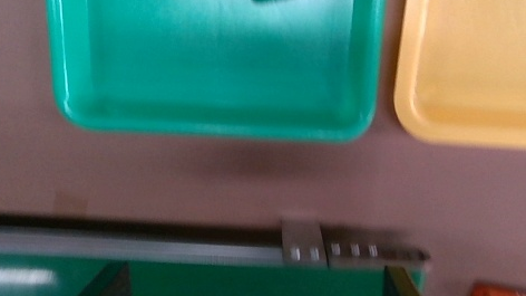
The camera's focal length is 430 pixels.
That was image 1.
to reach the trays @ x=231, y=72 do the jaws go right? no
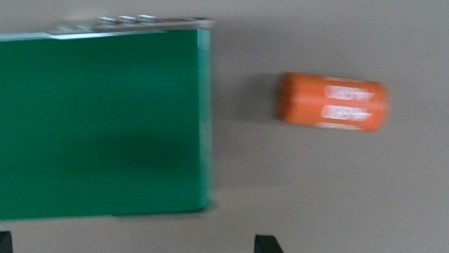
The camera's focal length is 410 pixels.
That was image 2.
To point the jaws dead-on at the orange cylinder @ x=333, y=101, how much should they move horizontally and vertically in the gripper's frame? right 6.1 in, up 1.3 in
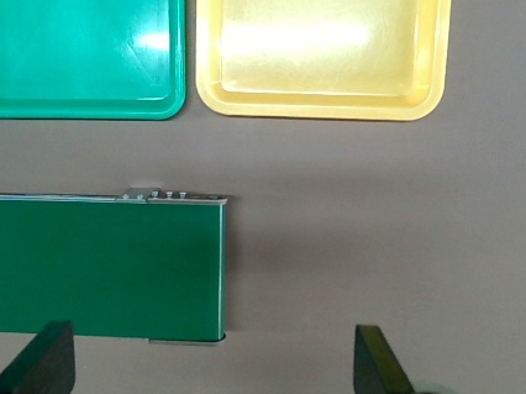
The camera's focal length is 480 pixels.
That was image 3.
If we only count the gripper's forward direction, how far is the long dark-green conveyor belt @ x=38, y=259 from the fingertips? 13.2 in
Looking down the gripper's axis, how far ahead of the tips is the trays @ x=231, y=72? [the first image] 7.9 in
